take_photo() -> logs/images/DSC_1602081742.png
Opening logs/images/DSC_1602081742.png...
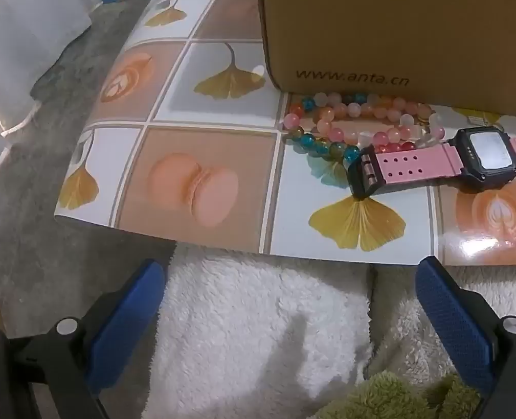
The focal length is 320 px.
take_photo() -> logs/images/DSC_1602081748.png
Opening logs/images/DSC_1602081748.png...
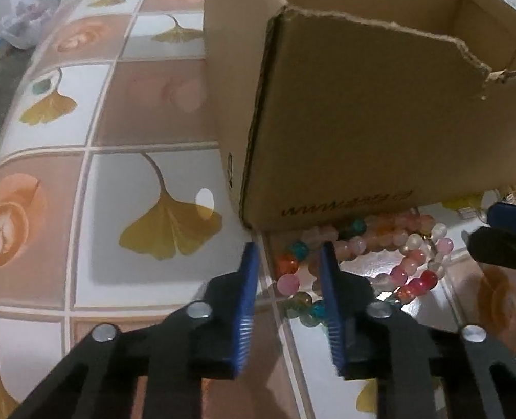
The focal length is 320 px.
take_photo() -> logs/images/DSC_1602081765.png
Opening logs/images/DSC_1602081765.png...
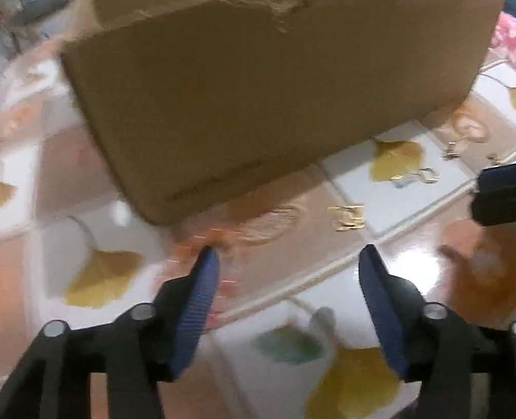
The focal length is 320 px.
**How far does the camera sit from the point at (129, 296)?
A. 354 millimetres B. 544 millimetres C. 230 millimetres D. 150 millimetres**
D.

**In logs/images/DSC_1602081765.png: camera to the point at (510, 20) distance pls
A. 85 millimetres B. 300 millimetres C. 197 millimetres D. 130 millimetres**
B.

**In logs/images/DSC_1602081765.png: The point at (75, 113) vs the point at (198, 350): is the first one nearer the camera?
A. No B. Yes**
A.

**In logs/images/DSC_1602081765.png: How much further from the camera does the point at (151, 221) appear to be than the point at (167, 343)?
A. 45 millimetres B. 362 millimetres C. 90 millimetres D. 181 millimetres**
C.

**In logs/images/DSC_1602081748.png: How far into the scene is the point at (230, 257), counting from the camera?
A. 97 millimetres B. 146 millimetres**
B.

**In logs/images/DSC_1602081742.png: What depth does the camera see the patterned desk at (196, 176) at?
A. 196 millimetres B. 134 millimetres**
A.

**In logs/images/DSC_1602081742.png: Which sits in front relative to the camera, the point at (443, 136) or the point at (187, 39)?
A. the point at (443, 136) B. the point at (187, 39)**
A.

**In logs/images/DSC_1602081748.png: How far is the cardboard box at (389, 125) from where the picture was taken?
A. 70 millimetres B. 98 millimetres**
B.

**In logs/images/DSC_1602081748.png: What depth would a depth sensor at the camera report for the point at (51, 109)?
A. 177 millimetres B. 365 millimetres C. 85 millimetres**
A.

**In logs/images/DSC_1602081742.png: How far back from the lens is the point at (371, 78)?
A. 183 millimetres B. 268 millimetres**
A.

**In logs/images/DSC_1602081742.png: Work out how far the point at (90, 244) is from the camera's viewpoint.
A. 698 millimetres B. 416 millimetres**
A.

